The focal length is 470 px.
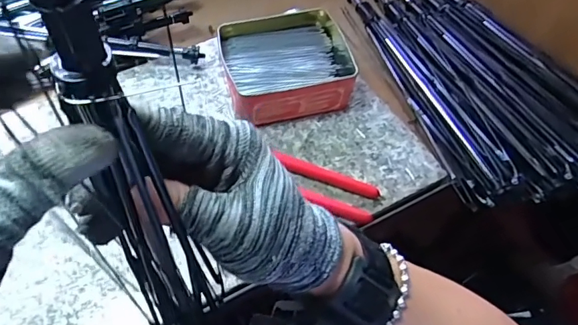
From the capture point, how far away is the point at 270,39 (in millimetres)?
489

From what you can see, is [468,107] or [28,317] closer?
[28,317]

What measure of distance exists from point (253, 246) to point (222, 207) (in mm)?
22

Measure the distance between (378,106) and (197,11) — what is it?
0.254 meters

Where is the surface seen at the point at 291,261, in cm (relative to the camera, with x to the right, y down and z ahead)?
(0.0, 4.7, 23.1)

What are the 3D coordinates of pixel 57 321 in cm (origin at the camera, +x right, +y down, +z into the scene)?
(-17.6, 12.1, 34.5)

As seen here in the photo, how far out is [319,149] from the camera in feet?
1.482

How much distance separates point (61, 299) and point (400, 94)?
385mm

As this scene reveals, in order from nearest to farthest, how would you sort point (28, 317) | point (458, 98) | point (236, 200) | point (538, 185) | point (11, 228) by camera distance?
point (11, 228), point (236, 200), point (28, 317), point (538, 185), point (458, 98)

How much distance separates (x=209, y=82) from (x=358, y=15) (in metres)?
0.221

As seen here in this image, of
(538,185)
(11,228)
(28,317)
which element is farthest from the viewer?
(538,185)

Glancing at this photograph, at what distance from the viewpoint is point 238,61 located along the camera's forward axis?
0.464 m

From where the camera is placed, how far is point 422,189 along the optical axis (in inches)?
17.53

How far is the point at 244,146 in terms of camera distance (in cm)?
22.2

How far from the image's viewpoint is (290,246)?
0.227m

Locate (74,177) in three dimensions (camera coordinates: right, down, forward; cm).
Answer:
(-6.8, 0.5, 14.2)

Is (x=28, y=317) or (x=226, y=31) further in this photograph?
(x=226, y=31)

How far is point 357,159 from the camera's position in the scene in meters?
0.452

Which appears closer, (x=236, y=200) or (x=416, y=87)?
(x=236, y=200)

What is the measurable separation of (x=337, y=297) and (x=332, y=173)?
18.5cm

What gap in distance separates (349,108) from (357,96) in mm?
18

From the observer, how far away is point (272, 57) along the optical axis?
47.4 cm

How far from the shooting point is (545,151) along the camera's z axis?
0.451 meters
